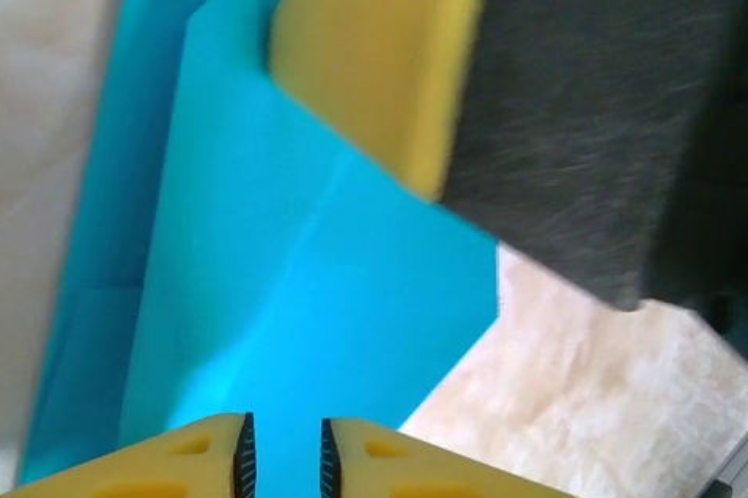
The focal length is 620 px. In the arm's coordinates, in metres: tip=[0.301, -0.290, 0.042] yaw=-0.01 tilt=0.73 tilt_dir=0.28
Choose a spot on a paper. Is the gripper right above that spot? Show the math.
Paper: at (263, 246)
Spot straight below the gripper: (185, 371)
Error right in the picture ≈ 0.019 m
Error up in the picture ≈ 0.021 m
Picture right, in the arm's axes = (cos(yaw), sin(yaw)) = (cos(-0.01), sin(-0.01)) = (1.000, -0.010)
Picture up, in the arm's axes = (-sin(yaw), cos(yaw)) = (0.010, 1.000)
Move = error right · picture right + error up · picture up = 0.019 · (1.000, -0.010) + 0.021 · (0.010, 1.000) = (0.019, 0.021) m
Goal = tip + move = (0.301, -0.290) + (0.019, 0.021) = (0.320, -0.269) m
Length of the move = √(0.019² + 0.021²) = 0.028 m
Lined up (within 0.02 m)? 0.028 ≥ 0.02, so no
